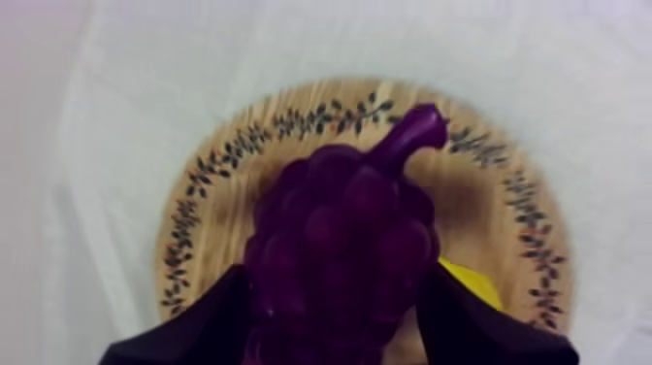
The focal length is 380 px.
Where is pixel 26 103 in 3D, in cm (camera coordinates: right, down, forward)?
(-34.1, -9.4, 31.9)

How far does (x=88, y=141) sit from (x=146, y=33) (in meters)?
0.12

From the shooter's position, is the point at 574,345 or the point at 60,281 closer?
the point at 574,345

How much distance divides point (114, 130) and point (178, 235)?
4.97 inches

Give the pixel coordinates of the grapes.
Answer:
(341,243)

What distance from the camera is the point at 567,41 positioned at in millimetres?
217

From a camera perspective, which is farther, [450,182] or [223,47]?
[223,47]

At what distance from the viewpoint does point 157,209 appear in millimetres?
308

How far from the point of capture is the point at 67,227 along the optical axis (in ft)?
1.13

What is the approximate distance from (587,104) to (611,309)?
0.519 ft

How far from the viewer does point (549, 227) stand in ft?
0.73

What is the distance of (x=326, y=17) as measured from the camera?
0.26 metres

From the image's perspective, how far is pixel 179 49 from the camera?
0.966ft

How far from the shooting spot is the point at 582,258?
0.22 meters

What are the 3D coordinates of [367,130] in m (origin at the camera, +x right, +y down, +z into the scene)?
(0.028, -0.037, 0.250)

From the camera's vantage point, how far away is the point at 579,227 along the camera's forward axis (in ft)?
0.73

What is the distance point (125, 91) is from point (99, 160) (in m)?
0.07
